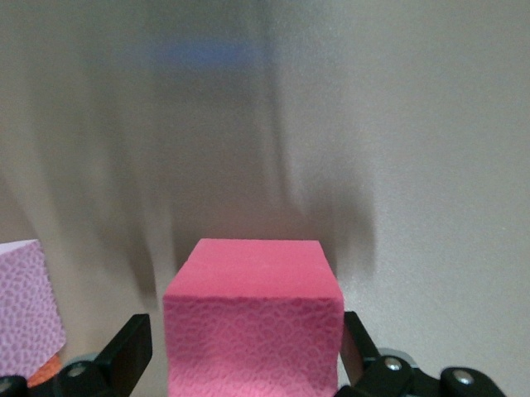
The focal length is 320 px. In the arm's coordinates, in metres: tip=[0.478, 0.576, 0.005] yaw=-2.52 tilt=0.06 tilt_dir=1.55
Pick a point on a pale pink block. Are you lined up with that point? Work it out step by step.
Pale pink block: pixel (31, 331)
Spot straight below the gripper: (245, 316)
Gap right in the image ≈ -0.101 m
Gap up in the image ≈ 0.000 m
Image right, in the arm's axes = (cos(yaw), sin(yaw)) = (cos(-2.52), sin(-2.52)) = (-0.813, -0.582)
Image up, in the arm's axes = (-sin(yaw), cos(yaw)) = (0.582, -0.813)
Move = gap right × image right + gap up × image up = -0.101 × (-0.813, -0.582) + 0.000 × (0.582, -0.813) = (0.082, 0.059) m
New position = tip + move = (0.478, 0.576) + (0.082, 0.059) = (0.560, 0.635) m
Distance to move = √(0.082² + 0.059²) = 0.101 m
Lined up (within 0.02 m)? 0.101 ≥ 0.02, so no
